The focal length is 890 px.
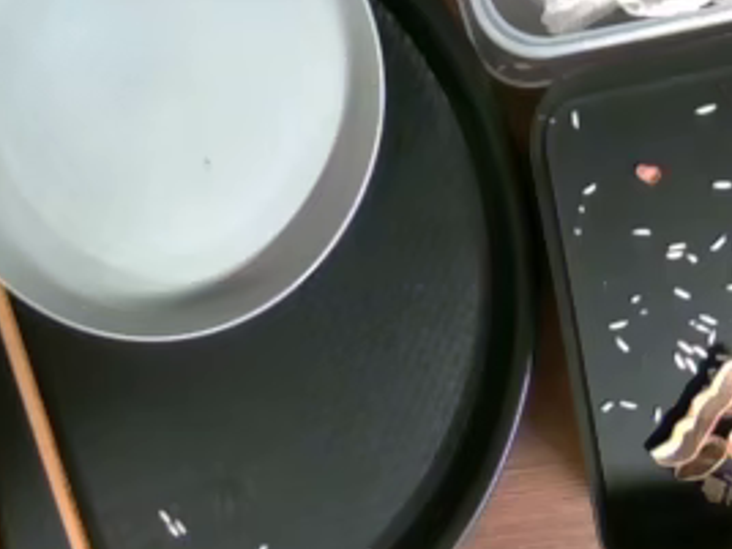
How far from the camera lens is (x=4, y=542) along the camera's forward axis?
38.3cm

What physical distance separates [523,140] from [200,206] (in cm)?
12.8

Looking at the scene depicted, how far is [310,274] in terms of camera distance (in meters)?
0.354

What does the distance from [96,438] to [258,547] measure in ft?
0.270

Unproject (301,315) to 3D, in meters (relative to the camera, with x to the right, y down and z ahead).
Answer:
(-0.027, 0.016, 0.356)

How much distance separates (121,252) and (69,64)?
0.261ft

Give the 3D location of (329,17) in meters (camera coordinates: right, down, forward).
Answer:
(-0.015, -0.099, 0.338)

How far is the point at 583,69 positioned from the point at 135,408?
22.4cm

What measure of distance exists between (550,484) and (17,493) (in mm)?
226

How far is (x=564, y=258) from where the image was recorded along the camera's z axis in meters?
0.338

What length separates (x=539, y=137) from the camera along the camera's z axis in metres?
0.333

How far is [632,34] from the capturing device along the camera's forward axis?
30.3 cm

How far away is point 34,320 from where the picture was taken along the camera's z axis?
1.205 feet

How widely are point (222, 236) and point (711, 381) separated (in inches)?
7.70

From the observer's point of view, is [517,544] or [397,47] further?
[517,544]

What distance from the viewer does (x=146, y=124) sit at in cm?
35.0

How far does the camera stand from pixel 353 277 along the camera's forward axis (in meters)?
0.352

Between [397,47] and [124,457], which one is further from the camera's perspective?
[124,457]

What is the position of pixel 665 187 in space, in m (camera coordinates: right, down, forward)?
(0.110, -0.033, 0.339)

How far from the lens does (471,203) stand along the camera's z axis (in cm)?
34.4
